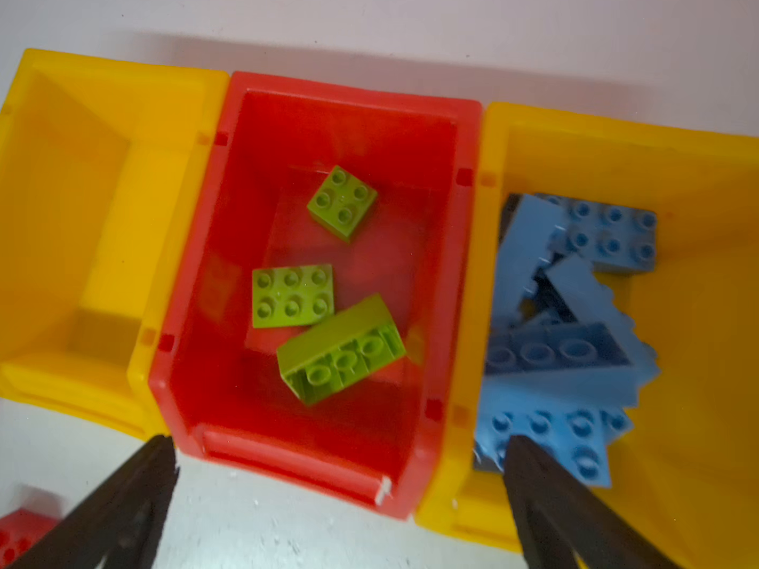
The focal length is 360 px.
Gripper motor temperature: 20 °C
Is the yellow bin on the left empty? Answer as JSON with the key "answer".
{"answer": "yes"}
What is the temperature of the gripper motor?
The gripper motor is at 20 °C.
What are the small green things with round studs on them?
They are plastic toy building bricks.
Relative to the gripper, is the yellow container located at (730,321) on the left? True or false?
False.
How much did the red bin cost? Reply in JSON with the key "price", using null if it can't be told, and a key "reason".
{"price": null, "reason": "The photo doesn't show what the red bin cost."}
